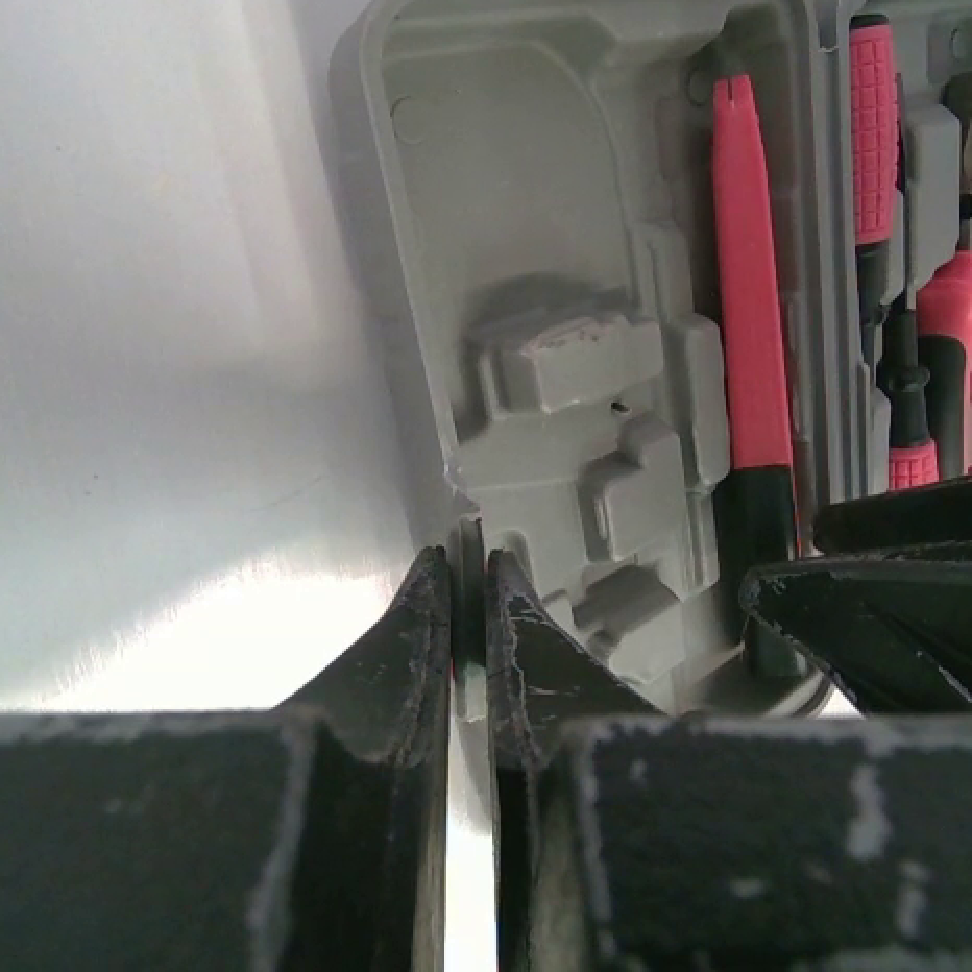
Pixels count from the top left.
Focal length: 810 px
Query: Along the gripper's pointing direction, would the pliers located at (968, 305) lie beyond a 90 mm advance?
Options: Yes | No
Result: Yes
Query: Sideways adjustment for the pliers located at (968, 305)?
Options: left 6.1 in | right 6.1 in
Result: right 6.1 in
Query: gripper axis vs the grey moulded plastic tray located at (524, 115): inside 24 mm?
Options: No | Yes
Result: No
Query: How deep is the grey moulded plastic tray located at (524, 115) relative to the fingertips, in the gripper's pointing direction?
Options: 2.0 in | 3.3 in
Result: 3.3 in
